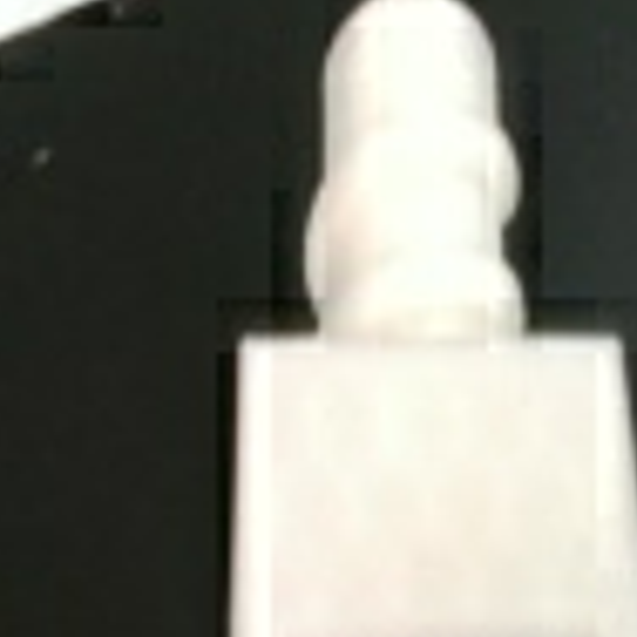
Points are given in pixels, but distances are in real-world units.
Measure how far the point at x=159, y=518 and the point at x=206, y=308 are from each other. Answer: 0.8 in
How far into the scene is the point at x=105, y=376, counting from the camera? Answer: 5.5 in
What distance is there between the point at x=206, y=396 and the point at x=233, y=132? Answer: 1.1 in
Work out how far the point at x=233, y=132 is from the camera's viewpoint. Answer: 6.2 in
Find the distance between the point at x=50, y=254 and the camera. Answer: 5.8 in
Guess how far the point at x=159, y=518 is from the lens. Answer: 5.2 in
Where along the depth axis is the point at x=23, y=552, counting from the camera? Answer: 5.1 in
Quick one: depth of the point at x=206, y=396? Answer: 5.4 in
